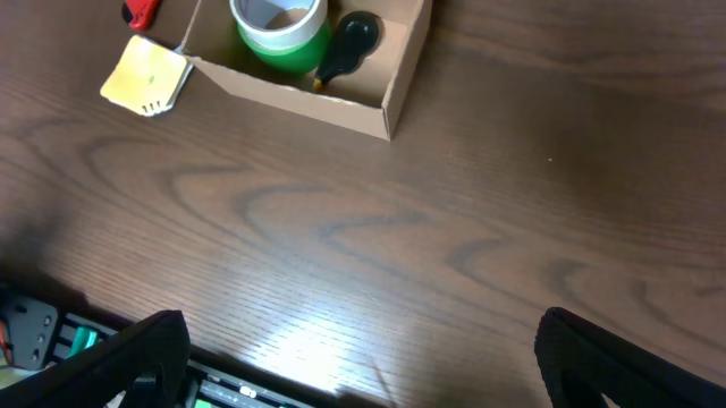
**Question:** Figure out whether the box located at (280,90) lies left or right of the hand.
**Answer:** left

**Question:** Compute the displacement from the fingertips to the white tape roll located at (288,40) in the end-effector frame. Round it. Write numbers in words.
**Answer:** three inches left, then three inches up, then eleven inches forward

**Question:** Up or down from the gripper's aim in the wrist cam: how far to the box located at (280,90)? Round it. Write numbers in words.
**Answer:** one inch up

